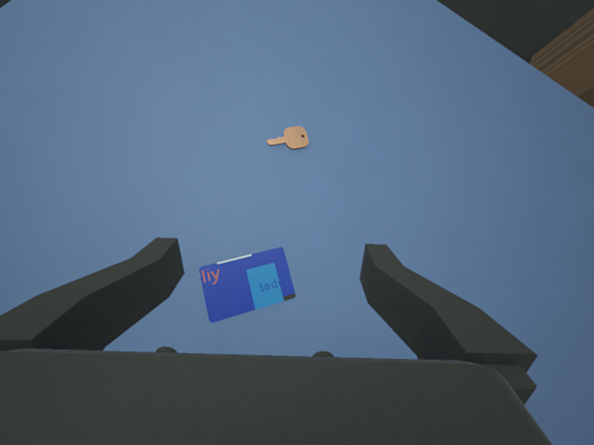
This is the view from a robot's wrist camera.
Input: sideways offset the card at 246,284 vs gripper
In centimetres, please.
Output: left 4.0 centimetres
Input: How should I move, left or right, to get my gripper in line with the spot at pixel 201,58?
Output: left
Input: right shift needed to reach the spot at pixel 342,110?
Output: yep
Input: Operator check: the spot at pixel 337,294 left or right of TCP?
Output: right
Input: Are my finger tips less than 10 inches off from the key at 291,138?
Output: yep
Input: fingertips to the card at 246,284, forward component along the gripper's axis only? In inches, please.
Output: about 4.2 inches
